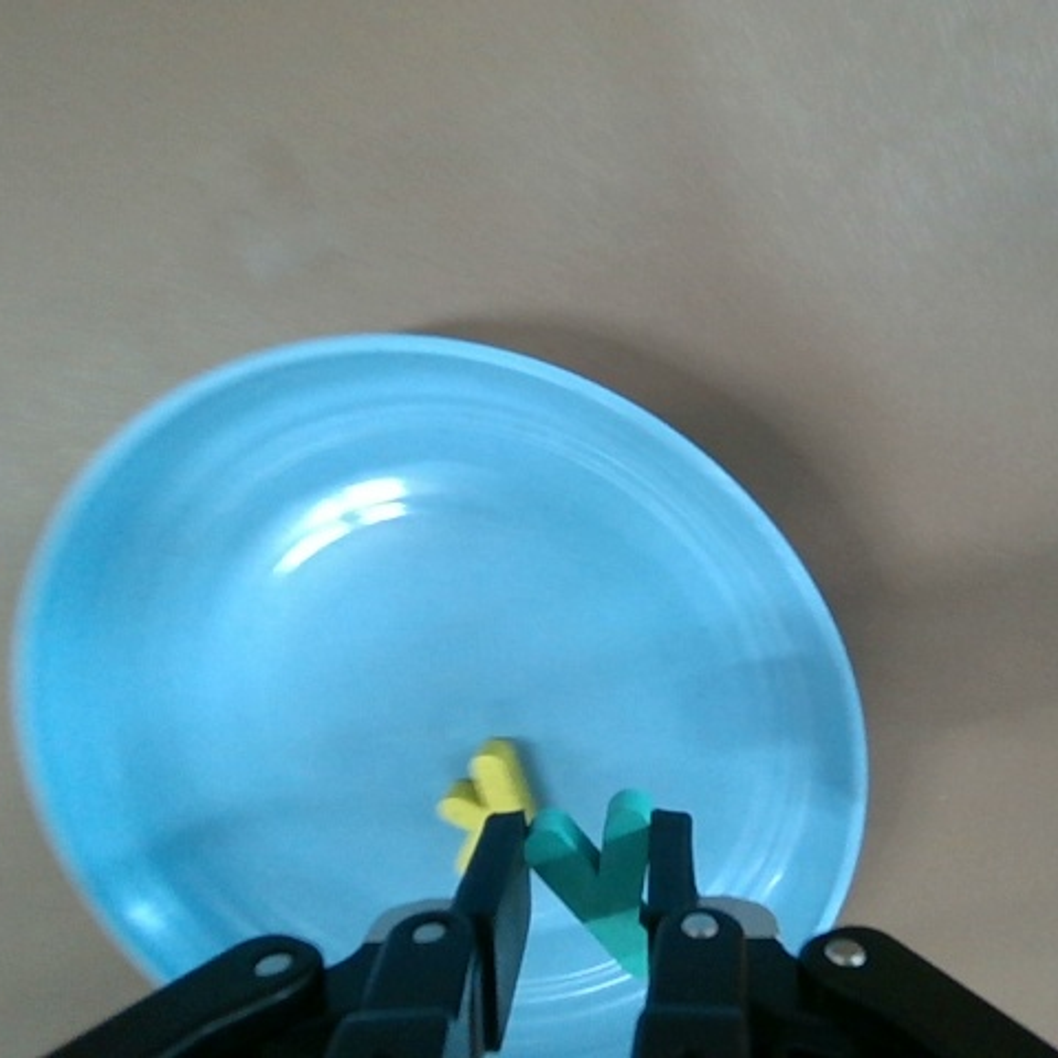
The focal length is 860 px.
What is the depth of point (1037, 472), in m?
0.186
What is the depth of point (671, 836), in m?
0.149
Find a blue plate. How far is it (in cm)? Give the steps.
Pixel: (366, 556)
Endpoints: (17, 669), (834, 626)
Span in the image = √((834 − 17)² + (669 − 626)²) = 818 px
Actual span ≈ 18.6 cm
Depth = focal length × actual span ÷ span in the image = 860 × 18.6 ÷ 818 = 19.6 cm
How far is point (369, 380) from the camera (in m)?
0.181
